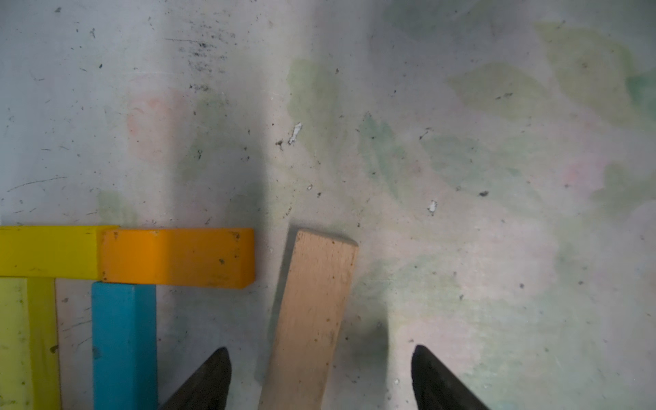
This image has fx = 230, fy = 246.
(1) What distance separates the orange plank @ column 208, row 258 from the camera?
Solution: 11.7 cm
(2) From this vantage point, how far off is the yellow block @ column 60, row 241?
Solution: 13.2 cm
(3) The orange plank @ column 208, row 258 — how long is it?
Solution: 8.7 cm
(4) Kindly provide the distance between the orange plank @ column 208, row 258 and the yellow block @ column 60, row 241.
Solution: 9.4 cm
